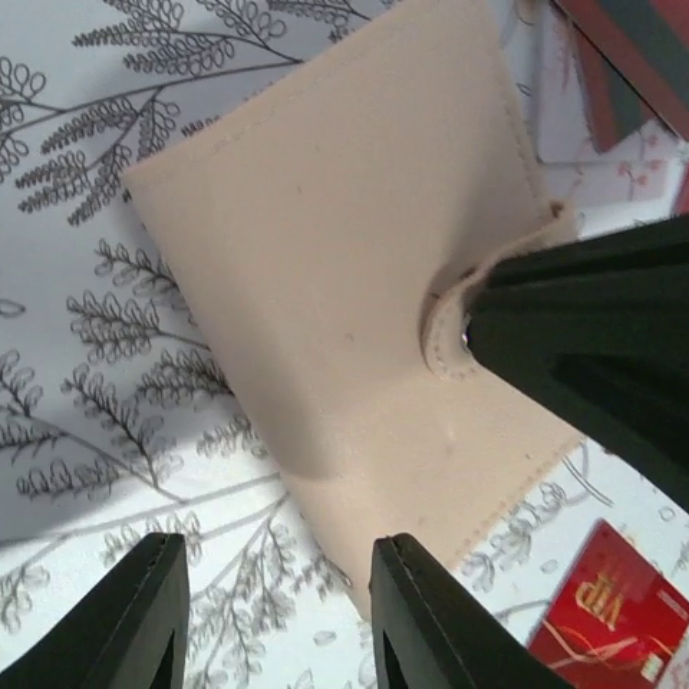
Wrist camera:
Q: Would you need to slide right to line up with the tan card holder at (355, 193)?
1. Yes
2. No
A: 1
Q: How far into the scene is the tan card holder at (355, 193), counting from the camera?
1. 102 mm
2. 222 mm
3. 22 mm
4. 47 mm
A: 1
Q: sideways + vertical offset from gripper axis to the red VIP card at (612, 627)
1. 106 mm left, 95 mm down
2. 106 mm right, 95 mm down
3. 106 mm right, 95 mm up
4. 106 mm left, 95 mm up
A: 2
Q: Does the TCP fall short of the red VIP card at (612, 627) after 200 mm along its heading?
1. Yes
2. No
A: 2
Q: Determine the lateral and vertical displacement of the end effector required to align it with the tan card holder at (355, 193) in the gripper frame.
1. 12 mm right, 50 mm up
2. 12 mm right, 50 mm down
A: 1
